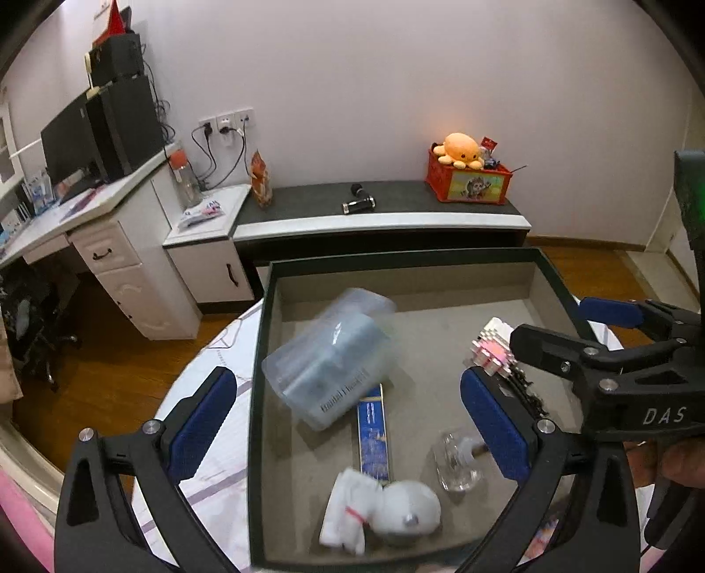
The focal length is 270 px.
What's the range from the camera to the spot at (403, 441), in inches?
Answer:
6.9 inches.
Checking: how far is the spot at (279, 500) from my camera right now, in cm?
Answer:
13.9 centimetres.
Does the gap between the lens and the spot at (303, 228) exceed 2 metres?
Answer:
No.
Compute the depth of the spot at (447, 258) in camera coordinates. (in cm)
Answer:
24.5 centimetres.
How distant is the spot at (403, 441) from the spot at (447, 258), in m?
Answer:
0.167 metres.
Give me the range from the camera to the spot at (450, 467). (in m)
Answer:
0.157 metres.
